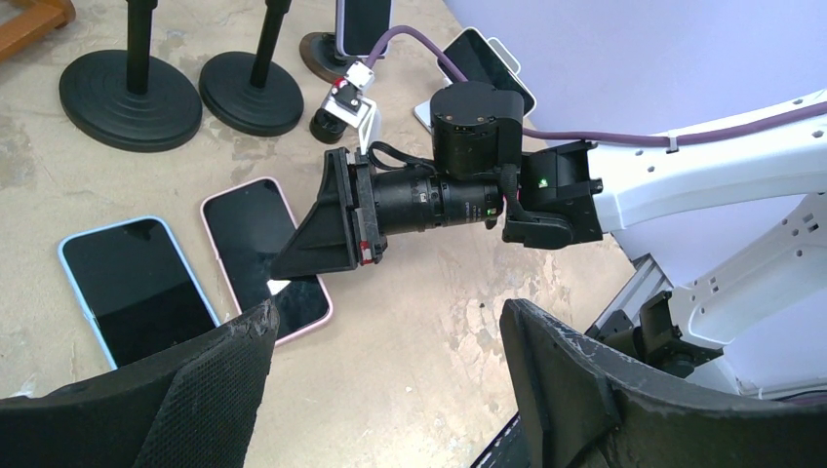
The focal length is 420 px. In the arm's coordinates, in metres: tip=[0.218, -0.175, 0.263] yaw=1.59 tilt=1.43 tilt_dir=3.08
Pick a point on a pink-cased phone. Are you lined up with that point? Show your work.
Pink-cased phone: pixel (320, 322)
Where the gripper would land if lowered straight down: (250, 421)
Error right in the image ~ 0.042 m
Error up in the image ~ 0.087 m
Image right, in the arm's axes = (cos(yaw), sin(yaw)) = (cos(1.59), sin(1.59)) = (-0.019, 1.000)
Image up, in the arm's axes = (-sin(yaw), cos(yaw)) = (-1.000, -0.019)
Move = error right * image right + error up * image up = 0.042 * (-0.019, 1.000) + 0.087 * (-1.000, -0.019) = (-0.088, 0.040) m
Goal = tip + move = (0.218, -0.175) + (-0.088, 0.040) = (0.130, -0.135) m
Distance to move = sqrt((-0.088)**2 + 0.040**2) = 0.097 m
Lined up (within 0.02 m)? 0.097 >= 0.02, so no
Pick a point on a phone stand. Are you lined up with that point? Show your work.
Phone stand: pixel (130, 101)
Where the gripper would land if lowered straight down: (250, 421)
Error right in the image ~ -0.166 m
Error up in the image ~ 0.252 m
Image right, in the arm's axes = (cos(yaw), sin(yaw)) = (cos(1.59), sin(1.59)) = (-0.019, 1.000)
Image up, in the arm's axes = (-sin(yaw), cos(yaw)) = (-1.000, -0.019)
Move = error right * image right + error up * image up = -0.166 * (-0.019, 1.000) + 0.252 * (-1.000, -0.019) = (-0.249, -0.171) m
Goal = tip + move = (0.218, -0.175) + (-0.249, -0.171) = (-0.031, -0.346) m
Distance to move = sqrt((-0.249)**2 + (-0.171)**2) = 0.302 m
Lined up (within 0.02 m)? 0.302 >= 0.02, so no
